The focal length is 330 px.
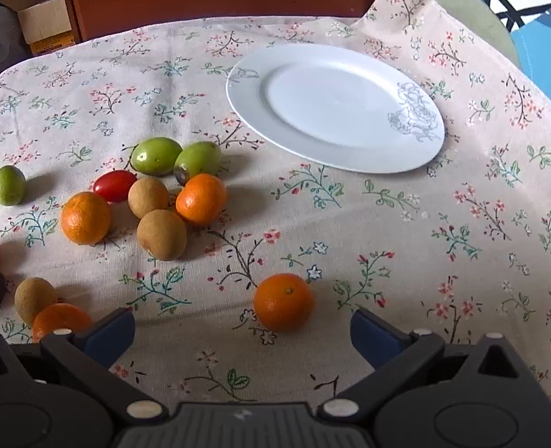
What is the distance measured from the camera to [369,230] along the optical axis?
0.21m

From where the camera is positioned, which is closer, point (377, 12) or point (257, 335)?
point (257, 335)

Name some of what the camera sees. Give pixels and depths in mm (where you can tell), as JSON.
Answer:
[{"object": "blue cushion", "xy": [537, 22]}, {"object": "lone orange", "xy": [283, 302], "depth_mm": 153}, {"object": "white plate", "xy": [335, 107], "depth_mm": 286}]

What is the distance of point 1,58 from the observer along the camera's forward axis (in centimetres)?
38.4

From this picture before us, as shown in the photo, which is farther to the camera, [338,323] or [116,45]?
[116,45]

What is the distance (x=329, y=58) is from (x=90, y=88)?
26.0cm

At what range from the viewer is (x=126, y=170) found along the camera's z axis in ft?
0.74

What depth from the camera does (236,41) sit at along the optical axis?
0.35m

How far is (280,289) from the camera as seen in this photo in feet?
0.51

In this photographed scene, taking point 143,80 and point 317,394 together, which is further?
point 143,80

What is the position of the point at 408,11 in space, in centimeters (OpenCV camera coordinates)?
(18.0, -27.4, 34.5)

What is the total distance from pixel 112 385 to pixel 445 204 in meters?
0.25

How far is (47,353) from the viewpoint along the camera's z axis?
0.07 metres

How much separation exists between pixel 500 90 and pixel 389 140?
14.5 centimetres

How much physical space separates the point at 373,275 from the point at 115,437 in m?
0.17

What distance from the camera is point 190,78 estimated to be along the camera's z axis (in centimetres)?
30.6

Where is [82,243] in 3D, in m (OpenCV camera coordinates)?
(-0.116, 0.011, 0.178)

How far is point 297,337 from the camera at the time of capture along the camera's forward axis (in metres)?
0.17
